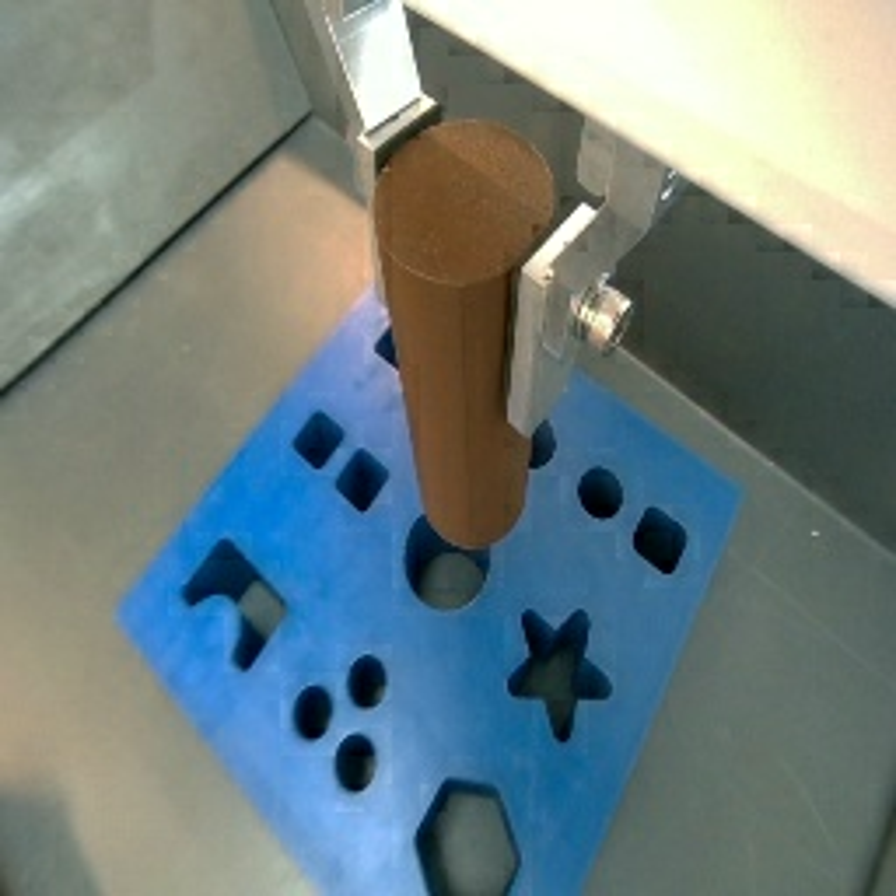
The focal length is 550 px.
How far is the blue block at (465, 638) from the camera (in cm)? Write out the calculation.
True span ~ 24.3 cm
Endpoints: (183, 522), (652, 716)
Span in the image = sqrt((652 - 183)**2 + (716 - 522)**2) = 508 px
Distance = focal length * true span / span in the image = 550 * 24.3 / 508 = 26.3 cm
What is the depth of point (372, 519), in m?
0.28
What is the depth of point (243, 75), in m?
0.47
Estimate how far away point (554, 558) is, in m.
0.27
